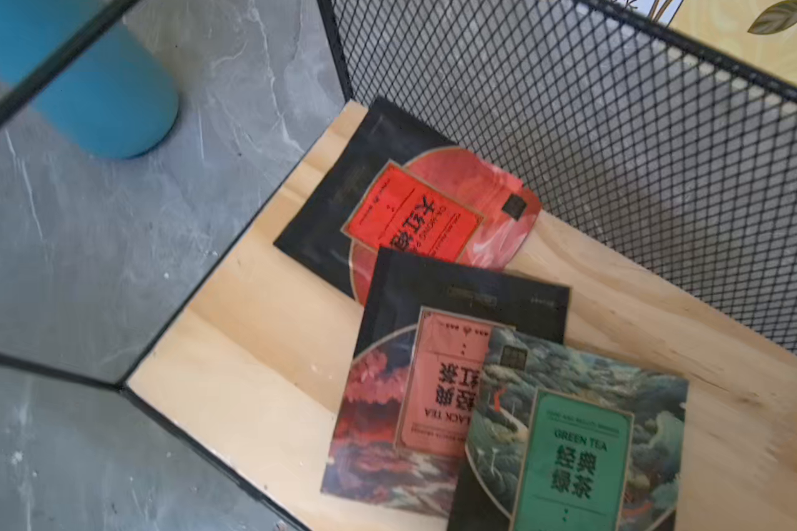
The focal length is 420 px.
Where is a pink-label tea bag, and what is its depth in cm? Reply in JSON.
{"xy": [418, 396], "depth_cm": 15.8}
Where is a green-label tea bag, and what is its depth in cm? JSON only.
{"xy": [568, 461], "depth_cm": 15.1}
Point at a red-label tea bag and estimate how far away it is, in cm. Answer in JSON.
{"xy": [409, 221], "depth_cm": 17.7}
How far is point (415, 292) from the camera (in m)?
0.166
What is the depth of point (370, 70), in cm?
17.9
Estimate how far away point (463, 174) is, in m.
0.182
